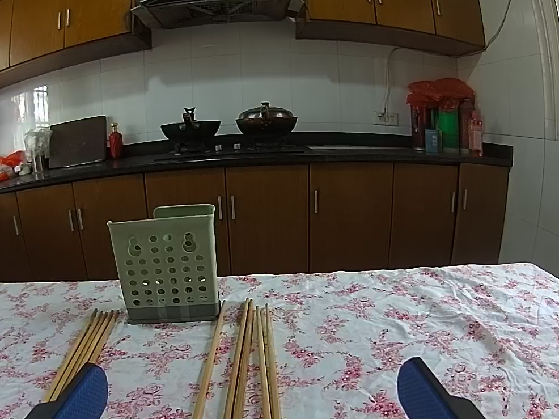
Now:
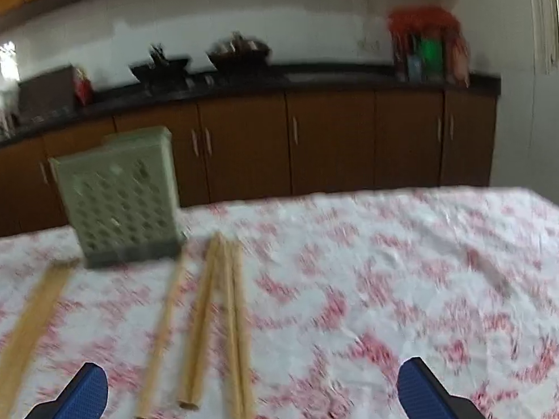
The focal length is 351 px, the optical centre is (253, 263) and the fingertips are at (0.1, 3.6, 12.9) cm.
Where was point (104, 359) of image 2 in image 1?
[150, 402]
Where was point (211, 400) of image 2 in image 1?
out of view
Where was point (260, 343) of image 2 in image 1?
[289, 398]
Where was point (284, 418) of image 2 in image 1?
out of view
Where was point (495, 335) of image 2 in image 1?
[490, 395]
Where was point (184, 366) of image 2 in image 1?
[223, 413]
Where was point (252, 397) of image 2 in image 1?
out of view
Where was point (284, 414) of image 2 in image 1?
out of view
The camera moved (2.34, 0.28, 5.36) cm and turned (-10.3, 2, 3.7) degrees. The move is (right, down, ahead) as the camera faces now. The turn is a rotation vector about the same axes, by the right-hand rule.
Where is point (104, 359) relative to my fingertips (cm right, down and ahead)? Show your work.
In image 1: (150, 402)
Lens distortion: too large to triangulate
Depth: about 26.8 cm
Right of the camera: about -12.5 cm
Down from the camera: about 8.0 cm
Offset = (right, down, depth) - fingertips = (-12.5, 8.0, 26.8) - (0.1, 3.6, 12.9) = (-12.6, 4.4, 13.9) cm
Between the fingers? no
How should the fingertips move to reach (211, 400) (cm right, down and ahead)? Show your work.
In image 1: out of view, so can't triangulate
Depth: about 23.1 cm
Right of the camera: about -2.9 cm
Down from the camera: about 9.5 cm
Offset = (right, down, depth) - fingertips = (-2.9, 9.5, 23.1) - (0.1, 3.6, 12.9) = (-3.0, 5.9, 10.2) cm
Between the fingers? no
